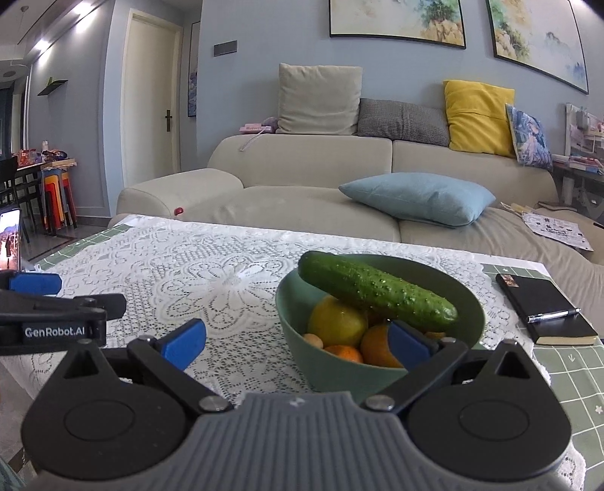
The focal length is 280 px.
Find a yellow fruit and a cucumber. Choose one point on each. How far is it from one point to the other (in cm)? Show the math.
Yellow fruit: pixel (334, 321), depth: about 25.7 cm
Cucumber: pixel (353, 282), depth: about 23.7 cm
Difference in the image plane: about 4.0 cm
Depth difference = 25.7 - 23.7 = 2.0 cm
Straight-line distance = sqrt(difference in the image plane^2 + depth difference^2) = sqrt(4.0^2 + 2.0^2) = 4.5 cm
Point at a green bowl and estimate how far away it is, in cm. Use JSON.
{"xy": [325, 372], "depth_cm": 18.6}
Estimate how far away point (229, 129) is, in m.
1.624
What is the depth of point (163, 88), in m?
2.450
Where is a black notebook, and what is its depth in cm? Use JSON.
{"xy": [533, 297], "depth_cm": 35.3}
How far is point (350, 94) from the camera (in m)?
1.304
